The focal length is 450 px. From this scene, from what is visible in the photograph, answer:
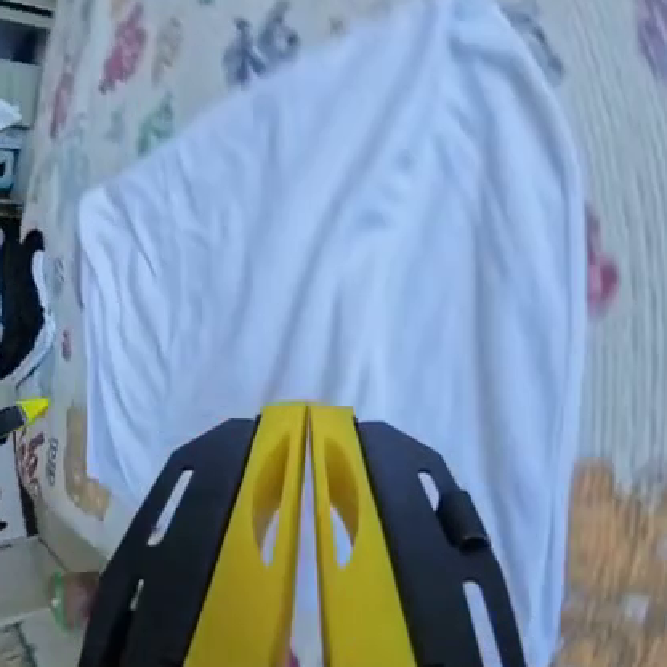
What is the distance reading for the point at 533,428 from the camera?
0.598 ft

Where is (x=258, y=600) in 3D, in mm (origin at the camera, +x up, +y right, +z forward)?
(-42, -12, 63)

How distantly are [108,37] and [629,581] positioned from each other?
748 millimetres

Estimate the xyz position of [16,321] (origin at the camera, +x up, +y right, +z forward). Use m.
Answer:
(0.035, -0.462, 0.569)

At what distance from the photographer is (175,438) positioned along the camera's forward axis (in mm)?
356

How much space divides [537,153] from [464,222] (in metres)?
0.05

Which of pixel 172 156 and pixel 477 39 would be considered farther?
pixel 172 156

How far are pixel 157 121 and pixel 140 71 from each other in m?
0.10

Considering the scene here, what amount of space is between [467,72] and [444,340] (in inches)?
5.20

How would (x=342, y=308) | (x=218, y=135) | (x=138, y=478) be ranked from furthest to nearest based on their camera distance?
(x=138, y=478)
(x=218, y=135)
(x=342, y=308)

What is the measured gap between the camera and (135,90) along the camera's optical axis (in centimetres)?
43.0

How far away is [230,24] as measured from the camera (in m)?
0.32

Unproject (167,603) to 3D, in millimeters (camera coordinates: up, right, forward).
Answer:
(-42, -27, 60)

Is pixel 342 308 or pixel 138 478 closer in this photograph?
pixel 342 308

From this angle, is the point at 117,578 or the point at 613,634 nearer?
the point at 117,578

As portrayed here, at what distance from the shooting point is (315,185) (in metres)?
0.26

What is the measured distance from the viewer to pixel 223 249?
313 mm

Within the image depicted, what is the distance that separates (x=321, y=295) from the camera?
256 millimetres

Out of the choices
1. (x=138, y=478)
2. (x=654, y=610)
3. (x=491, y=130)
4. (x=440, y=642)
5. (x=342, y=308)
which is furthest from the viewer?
(x=138, y=478)

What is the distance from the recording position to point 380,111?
0.763 ft

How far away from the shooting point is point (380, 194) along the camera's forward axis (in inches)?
9.20

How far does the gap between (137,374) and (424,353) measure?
295mm

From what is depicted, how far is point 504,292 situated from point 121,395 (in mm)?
382
